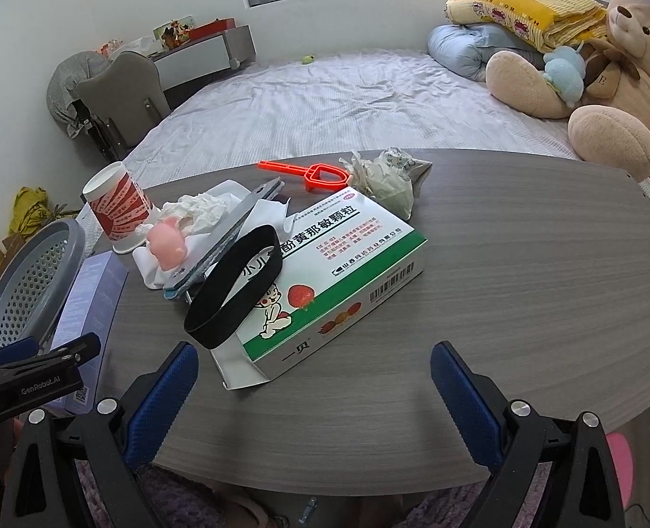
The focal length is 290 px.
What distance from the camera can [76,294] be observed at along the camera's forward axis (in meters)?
0.186

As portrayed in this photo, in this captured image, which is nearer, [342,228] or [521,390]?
[521,390]

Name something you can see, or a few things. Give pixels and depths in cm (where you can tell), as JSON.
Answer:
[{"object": "black band", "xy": [233, 291]}, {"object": "green-and-white medicine box", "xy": [335, 275], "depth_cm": 16.4}, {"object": "crumpled wrapper", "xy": [383, 175], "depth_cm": 21.3}]

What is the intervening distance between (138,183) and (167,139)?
0.257 meters

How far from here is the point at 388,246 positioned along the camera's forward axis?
172 mm

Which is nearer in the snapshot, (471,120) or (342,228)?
(342,228)

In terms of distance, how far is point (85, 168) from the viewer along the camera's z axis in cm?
121.4

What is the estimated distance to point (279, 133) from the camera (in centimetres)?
59.3

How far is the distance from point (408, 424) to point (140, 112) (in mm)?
1482

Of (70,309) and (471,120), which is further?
(471,120)

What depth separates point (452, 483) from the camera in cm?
10.4

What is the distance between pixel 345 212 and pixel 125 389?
20.8 cm

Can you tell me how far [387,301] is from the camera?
18.3 centimetres

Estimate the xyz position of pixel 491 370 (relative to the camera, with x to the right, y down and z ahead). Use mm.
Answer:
(99, 62, 141)

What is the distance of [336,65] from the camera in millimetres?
1051

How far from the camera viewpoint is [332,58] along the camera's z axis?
1174 mm

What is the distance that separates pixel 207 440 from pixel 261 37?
6.134 feet

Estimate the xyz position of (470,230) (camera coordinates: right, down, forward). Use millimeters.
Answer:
(118, -28, 212)
